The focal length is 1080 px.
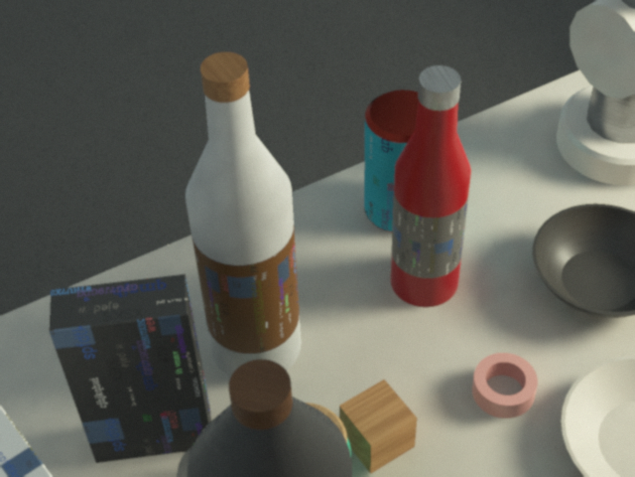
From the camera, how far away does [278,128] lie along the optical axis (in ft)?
7.965

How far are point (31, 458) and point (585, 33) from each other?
25.30 inches

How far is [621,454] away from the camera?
2.727 ft

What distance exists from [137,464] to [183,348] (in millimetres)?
146

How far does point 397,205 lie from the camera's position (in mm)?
864

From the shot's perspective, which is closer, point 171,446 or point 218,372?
point 171,446

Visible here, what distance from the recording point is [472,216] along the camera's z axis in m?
1.003

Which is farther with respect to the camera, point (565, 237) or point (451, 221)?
point (565, 237)

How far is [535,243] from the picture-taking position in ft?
3.062

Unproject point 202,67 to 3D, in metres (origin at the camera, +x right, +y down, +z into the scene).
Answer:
(-0.073, -0.109, 0.688)

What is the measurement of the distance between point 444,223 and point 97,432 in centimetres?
31.1

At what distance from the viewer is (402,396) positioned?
0.876m

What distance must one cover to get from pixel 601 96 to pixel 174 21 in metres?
1.859

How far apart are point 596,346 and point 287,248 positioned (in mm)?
291

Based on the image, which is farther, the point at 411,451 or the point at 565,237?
the point at 565,237

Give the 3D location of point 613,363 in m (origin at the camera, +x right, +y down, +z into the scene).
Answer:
(0.237, 0.100, 0.865)

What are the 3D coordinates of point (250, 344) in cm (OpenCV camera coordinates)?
(-5.3, 8.3, 84.8)

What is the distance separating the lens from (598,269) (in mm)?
952

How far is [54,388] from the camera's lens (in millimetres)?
890

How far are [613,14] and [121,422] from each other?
522 mm

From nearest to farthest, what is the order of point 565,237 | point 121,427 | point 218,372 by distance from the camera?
point 121,427
point 218,372
point 565,237

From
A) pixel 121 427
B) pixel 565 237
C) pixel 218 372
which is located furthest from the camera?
pixel 565 237

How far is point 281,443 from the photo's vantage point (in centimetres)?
52.8
